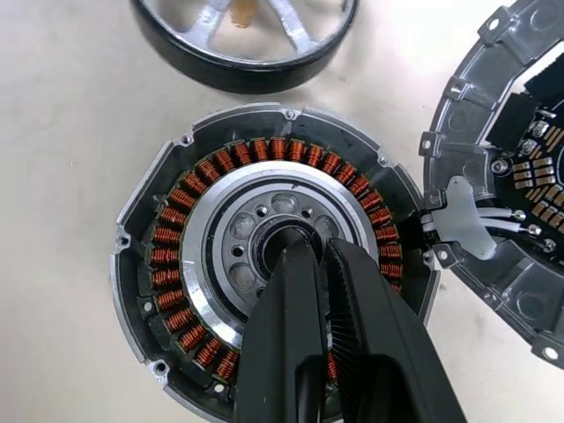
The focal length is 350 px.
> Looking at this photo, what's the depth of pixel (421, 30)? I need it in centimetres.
16.4 cm
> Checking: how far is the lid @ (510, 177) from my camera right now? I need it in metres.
0.096 m
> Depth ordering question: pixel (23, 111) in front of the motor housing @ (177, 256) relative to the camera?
No
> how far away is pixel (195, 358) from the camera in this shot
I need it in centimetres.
9.3 cm
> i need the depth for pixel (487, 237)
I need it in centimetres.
9.4 cm
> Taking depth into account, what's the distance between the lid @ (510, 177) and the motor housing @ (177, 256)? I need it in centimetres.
9.6 cm
